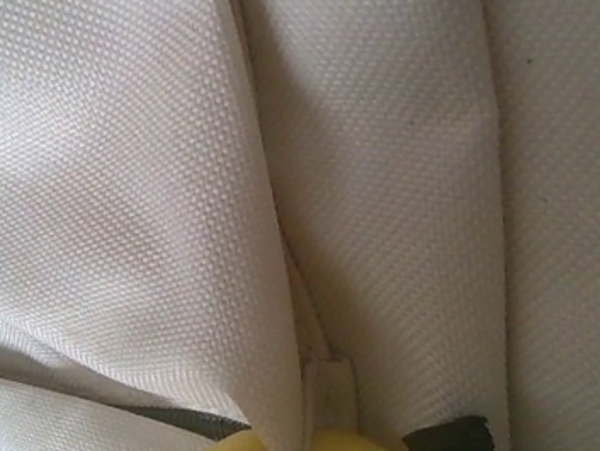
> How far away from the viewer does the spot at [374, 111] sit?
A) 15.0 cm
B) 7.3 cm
B) 7.3 cm
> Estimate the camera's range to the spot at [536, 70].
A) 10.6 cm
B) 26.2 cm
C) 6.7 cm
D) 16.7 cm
C) 6.7 cm
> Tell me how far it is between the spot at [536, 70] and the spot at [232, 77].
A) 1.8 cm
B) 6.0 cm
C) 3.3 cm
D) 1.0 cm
C) 3.3 cm
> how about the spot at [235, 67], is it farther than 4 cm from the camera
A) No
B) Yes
B) Yes
